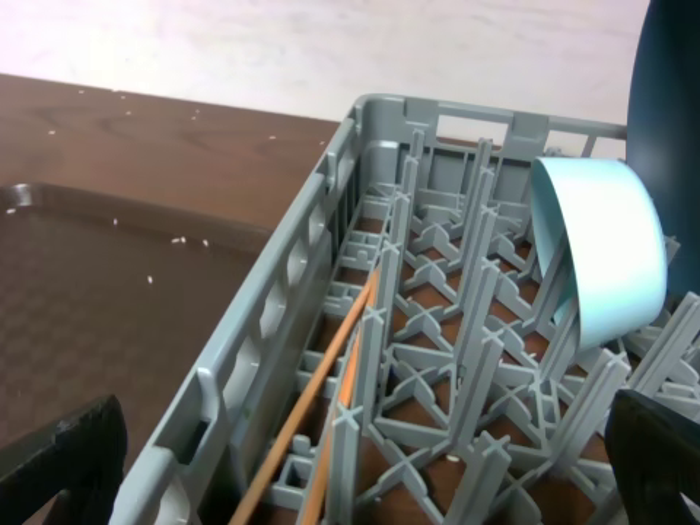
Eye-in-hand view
Prompt: What left-right shift would put the TCP in line with the light blue cup at column 592, row 203?
[A] left 114 millimetres
[B] right 114 millimetres
Response: B

